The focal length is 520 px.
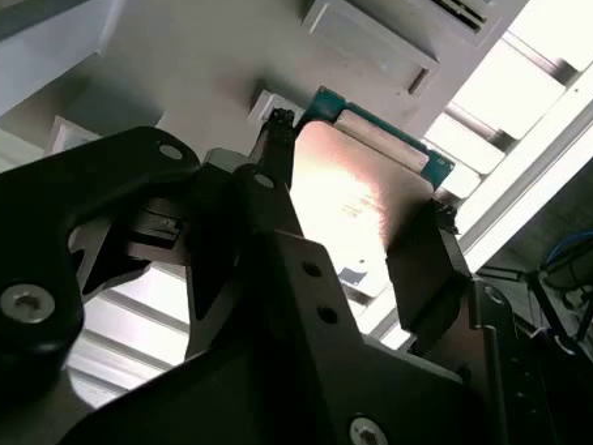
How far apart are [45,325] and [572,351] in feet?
0.325

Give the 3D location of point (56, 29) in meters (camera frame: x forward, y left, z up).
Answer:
(0.169, 0.077, 0.062)

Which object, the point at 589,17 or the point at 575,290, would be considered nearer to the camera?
the point at 589,17

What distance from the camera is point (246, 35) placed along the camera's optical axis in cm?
22.0

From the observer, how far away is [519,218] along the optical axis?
27.0 centimetres

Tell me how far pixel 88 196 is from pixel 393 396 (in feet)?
0.191

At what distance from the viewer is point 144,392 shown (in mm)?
66

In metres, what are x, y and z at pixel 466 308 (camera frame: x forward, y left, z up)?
(0.112, -0.037, -0.019)

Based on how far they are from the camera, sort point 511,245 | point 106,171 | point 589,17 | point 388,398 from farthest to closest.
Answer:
point 511,245
point 589,17
point 106,171
point 388,398

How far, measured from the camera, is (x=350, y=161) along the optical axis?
140 millimetres

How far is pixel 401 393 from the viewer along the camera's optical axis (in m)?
0.078

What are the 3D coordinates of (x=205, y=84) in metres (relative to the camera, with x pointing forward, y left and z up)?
(0.232, 0.040, 0.062)

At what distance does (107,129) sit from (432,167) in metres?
0.136

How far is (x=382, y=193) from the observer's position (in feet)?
0.477

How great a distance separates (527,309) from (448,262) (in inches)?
48.23

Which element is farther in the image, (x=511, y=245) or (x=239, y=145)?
(x=511, y=245)

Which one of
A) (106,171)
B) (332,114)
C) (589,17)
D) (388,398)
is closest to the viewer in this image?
(388,398)

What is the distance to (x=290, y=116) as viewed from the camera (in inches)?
5.65

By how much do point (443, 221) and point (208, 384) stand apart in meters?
0.092

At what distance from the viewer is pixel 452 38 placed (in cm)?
21.4

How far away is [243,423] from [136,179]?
5.0 cm

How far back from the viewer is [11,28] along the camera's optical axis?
144 millimetres

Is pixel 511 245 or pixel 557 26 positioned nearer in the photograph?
pixel 557 26
